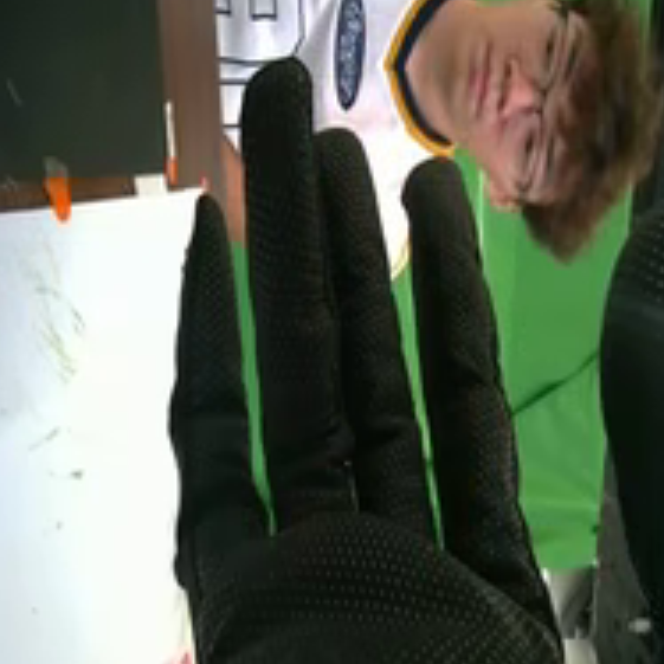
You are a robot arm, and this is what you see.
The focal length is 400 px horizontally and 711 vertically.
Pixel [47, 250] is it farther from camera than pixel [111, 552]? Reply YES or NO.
NO
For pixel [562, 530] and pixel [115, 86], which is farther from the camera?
pixel [562, 530]
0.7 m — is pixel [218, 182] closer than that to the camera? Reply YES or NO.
YES
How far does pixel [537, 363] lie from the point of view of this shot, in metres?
1.305
